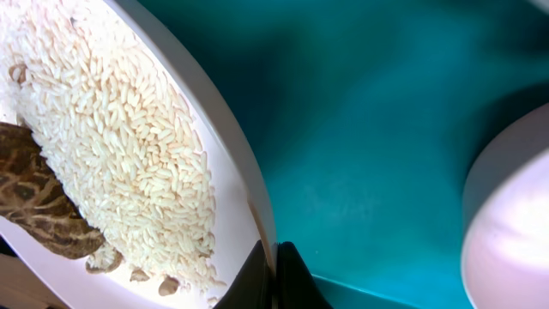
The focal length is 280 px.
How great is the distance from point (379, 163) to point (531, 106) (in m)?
0.067

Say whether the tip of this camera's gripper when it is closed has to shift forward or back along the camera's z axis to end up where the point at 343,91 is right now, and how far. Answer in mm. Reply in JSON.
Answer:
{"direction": "forward", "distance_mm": 44}

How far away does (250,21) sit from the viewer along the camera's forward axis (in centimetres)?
13.9

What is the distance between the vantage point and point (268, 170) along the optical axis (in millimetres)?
174

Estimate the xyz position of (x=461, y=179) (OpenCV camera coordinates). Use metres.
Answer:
(0.094, 0.012, 0.139)

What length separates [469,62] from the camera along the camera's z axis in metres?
0.117

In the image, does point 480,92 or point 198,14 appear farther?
point 198,14

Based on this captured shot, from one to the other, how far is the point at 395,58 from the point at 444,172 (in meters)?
0.063

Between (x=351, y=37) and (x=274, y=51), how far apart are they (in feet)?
0.126

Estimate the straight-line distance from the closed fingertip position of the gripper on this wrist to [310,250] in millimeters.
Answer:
105

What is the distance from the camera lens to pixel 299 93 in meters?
0.147

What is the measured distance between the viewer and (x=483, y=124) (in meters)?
0.126

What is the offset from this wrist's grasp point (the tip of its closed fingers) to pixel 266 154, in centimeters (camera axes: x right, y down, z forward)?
(-0.4, -3.4, 7.4)

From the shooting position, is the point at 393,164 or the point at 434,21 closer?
the point at 434,21

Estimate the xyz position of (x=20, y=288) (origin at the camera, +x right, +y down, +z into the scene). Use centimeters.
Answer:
(-36.5, 19.1, 39.6)

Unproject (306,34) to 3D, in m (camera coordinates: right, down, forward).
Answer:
(0.015, -0.058, 0.134)

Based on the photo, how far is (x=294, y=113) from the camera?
0.501ft

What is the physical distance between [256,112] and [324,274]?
0.125m

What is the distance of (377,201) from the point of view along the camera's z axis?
0.522 ft

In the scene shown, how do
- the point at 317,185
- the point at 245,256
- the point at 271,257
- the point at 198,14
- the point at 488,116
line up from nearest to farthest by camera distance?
1. the point at 271,257
2. the point at 245,256
3. the point at 488,116
4. the point at 198,14
5. the point at 317,185

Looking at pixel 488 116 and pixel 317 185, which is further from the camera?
pixel 317 185

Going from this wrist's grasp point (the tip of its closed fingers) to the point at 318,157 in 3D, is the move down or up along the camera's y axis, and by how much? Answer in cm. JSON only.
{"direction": "up", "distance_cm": 3.2}

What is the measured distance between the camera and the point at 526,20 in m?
0.106

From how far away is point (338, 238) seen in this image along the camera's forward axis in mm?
180

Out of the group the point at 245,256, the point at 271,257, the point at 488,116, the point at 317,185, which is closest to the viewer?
the point at 271,257
